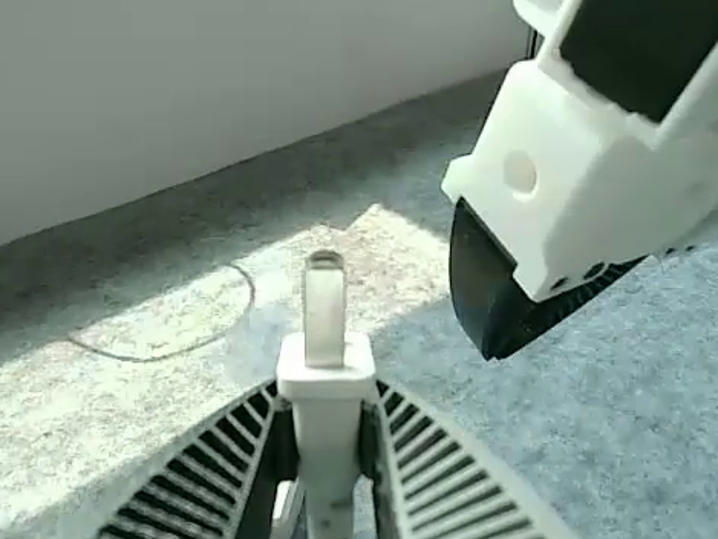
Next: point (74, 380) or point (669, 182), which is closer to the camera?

point (669, 182)

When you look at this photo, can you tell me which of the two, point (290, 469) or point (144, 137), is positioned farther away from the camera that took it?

point (144, 137)

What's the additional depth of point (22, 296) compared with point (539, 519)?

302 mm

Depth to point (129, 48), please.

442 mm

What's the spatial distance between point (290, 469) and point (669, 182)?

83 mm

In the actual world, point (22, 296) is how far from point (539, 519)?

370 mm

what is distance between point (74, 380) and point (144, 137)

205 mm

